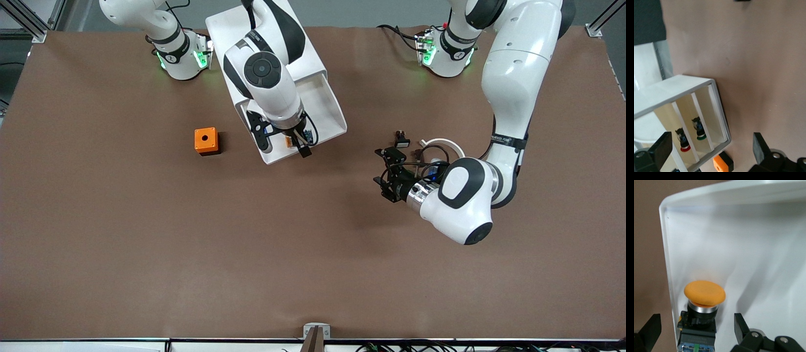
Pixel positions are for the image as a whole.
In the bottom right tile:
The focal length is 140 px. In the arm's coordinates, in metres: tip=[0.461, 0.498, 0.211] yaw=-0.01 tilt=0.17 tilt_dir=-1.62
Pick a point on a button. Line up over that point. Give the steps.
Button: at (704, 294)
Spot straight below the gripper: (697, 316)
Gap right in the picture ≈ 0.010 m
Gap up in the picture ≈ 0.046 m
Picture right, in the arm's axes = (cos(yaw), sin(yaw)) = (cos(-0.01), sin(-0.01)) = (1.000, -0.010)
Picture up, in the arm's axes = (-sin(yaw), cos(yaw)) = (0.010, 1.000)
Move = gap right · picture right + gap up · picture up = 0.010 · (1.000, -0.010) + 0.046 · (0.010, 1.000) = (0.010, 0.046) m
Goal = tip + move = (0.461, 0.498) + (0.010, 0.046) = (0.471, 0.544) m
Distance to move = √(0.010² + 0.046²) = 0.047 m
Lined up to begin with (within 0.02 m)? 0.047 ≥ 0.02, so no
